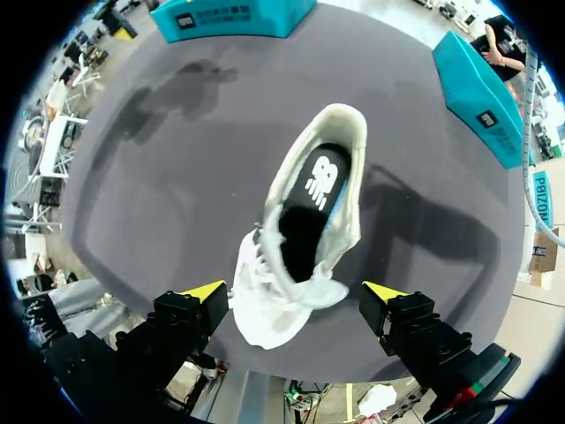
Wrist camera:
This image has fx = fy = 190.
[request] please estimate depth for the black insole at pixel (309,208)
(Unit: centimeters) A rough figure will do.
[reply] I'd estimate 24 cm.
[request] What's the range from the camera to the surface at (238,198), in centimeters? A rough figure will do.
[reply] It's 25 cm away.
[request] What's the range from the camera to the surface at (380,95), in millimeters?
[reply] It's about 264 mm away.
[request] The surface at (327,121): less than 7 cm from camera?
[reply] no
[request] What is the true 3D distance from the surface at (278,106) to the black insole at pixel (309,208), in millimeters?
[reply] Estimated: 168 mm.
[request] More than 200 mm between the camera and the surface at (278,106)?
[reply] yes
